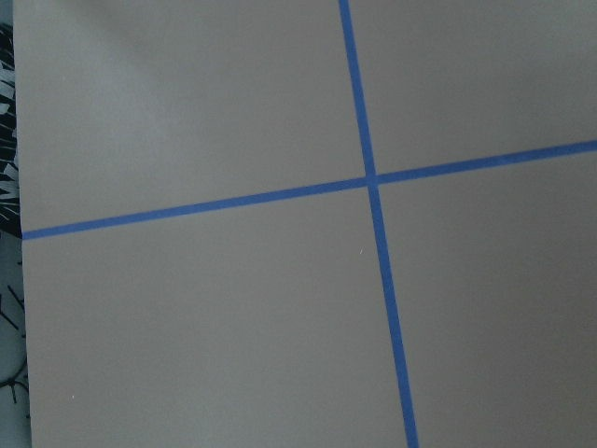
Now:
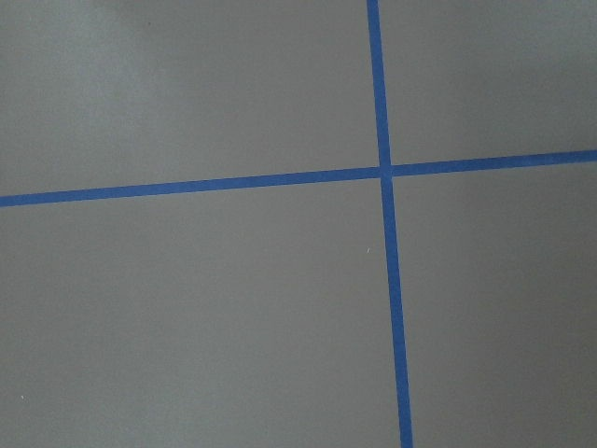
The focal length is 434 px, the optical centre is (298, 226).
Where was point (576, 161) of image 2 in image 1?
[546, 157]
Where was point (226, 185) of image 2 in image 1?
[233, 204]
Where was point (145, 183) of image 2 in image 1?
[164, 208]
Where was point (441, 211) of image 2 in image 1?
[424, 212]
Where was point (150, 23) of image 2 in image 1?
[162, 71]
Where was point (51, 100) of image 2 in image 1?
[84, 144]
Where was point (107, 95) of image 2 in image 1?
[130, 135]
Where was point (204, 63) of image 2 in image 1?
[209, 101]
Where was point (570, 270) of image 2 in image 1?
[549, 257]
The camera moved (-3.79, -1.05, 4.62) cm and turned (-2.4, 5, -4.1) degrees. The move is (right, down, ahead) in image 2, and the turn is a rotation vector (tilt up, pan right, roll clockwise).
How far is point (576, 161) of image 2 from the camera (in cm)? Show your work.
Match in image 1: (546, 157)
Lens distortion: small
Without the rotation = (546, 157) rotated by (2.4, -5, 4.1) degrees = (504, 158)
Shift in x = 504 − 576 = -72 px
Pixels from centre = 504 − 298 = 206 px
Depth = (focal length × move right − pixels from centre × move ahead) / shift = (434 × (-3.79) − 206 × 4.62) / (-72) = (-1644.86 − 951.72) / (-72) = -2596.58 / (-72) = 36.1 cm
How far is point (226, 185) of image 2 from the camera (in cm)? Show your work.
Match in image 1: (233, 204)
Lens distortion: small
Without the rotation = (233, 204) rotated by (2.4, -5, 4.1) degrees = (196, 179)
Shift in x = 196 − 226 = -30 px
Pixels from centre = 196 − 298 = -102 px
Depth = (focal length × move right − pixels from centre × move ahead) / shift = (434 × (-3.79) − (-102) × 4.62) / (-30) = (-1644.86 − (-471.24)) / (-30) = -1173.62 / (-30) = 39.1 cm
